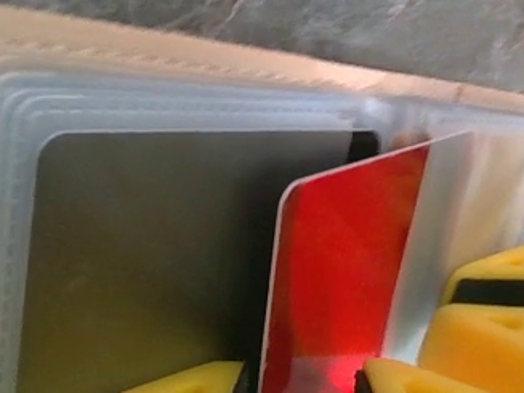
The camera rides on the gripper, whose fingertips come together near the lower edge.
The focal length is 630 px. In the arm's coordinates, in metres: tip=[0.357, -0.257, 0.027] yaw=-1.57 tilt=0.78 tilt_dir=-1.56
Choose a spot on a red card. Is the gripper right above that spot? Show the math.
Red card: pixel (342, 265)
Spot straight below the gripper: (290, 379)
Offset right in the image ≈ 0.012 m
Offset up in the image ≈ 0.015 m
Image right, in the arm's axes = (cos(yaw), sin(yaw)) = (cos(-1.57), sin(-1.57)) = (0.001, -1.000)
Image up, in the arm's axes = (-sin(yaw), cos(yaw)) = (1.000, 0.001)
Move = offset right * image right + offset up * image up = 0.012 * (0.001, -1.000) + 0.015 * (1.000, 0.001) = (0.015, -0.012) m
Goal = tip + move = (0.357, -0.257) + (0.015, -0.012) = (0.372, -0.269) m
Length of the move = sqrt(0.015^2 + (-0.012)^2) = 0.019 m
Lined up (within 0.02 m)? 0.019 < 0.02, so yes
